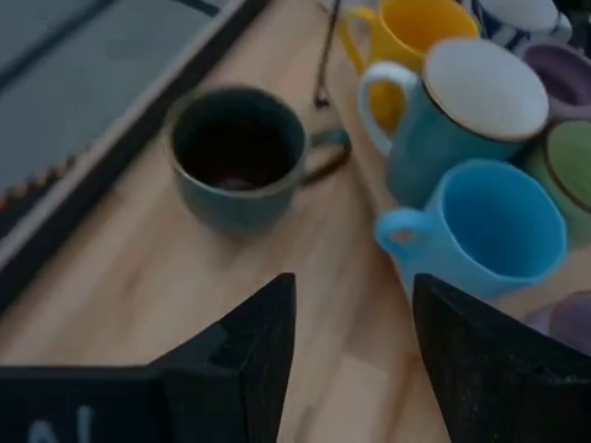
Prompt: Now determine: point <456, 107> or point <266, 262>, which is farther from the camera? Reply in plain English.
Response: As for point <456, 107> and point <266, 262>, the farther away is point <266, 262>.

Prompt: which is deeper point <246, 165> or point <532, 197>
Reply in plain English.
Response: Of point <246, 165> and point <532, 197>, the camera is farther from point <246, 165>.

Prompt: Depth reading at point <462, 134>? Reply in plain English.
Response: Seen from the camera, point <462, 134> lies at a depth of 25.1 cm.

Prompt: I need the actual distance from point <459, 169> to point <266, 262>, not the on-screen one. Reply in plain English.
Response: The straight-line distance between point <459, 169> and point <266, 262> is 17.7 cm.

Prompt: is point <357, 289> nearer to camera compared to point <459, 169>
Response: No

